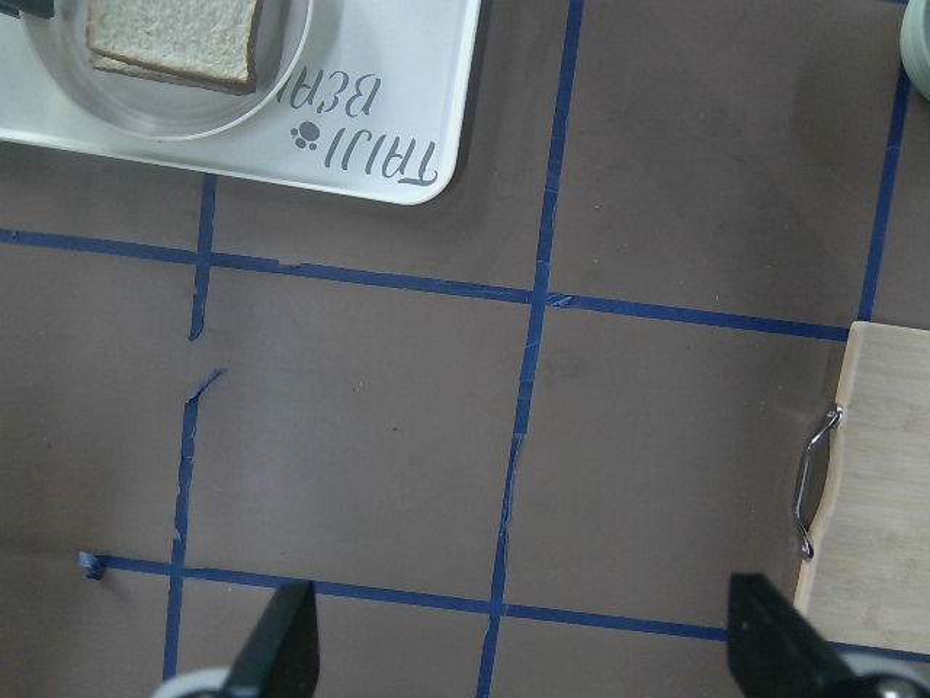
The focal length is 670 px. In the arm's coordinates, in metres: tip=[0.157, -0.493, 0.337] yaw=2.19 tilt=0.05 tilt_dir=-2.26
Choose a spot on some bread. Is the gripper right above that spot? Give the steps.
Bread: pixel (189, 42)
Where the gripper would land: (491, 405)
Gap right in the image ≈ -0.193 m
Gap up in the image ≈ 0.247 m
Image right, in the arm's axes = (cos(yaw), sin(yaw)) = (cos(2.19), sin(2.19)) = (-0.580, 0.814)
Image up, in the arm's axes = (-sin(yaw), cos(yaw)) = (-0.814, -0.580)
Move = gap right * image right + gap up * image up = -0.193 * (-0.580, 0.814) + 0.247 * (-0.814, -0.580) = (-0.089, -0.300) m
New position = tip + move = (0.157, -0.493) + (-0.089, -0.300) = (0.068, -0.793) m
Length of the move = sqrt((-0.089)^2 + (-0.300)^2) = 0.313 m
Lined up (within 0.02 m)? 0.313 >= 0.02, so no
